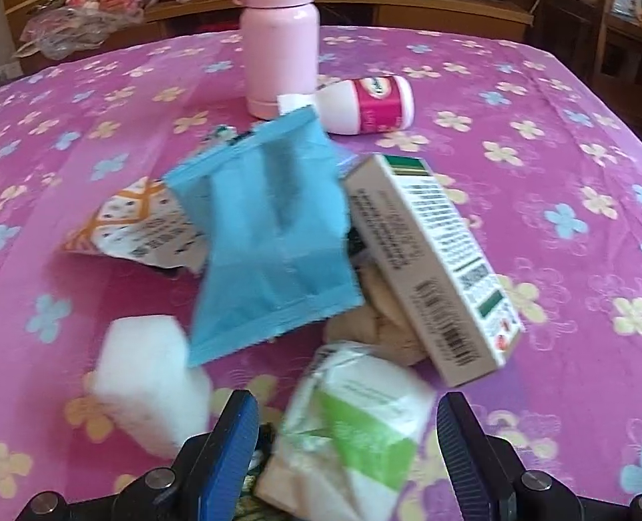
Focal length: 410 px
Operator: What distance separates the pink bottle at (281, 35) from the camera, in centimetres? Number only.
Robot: 30.7
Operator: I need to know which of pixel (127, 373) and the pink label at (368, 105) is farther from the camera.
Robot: pink label at (368, 105)
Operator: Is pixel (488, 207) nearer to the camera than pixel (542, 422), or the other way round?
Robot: pixel (542, 422)
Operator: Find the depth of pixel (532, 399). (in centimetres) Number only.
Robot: 17.9
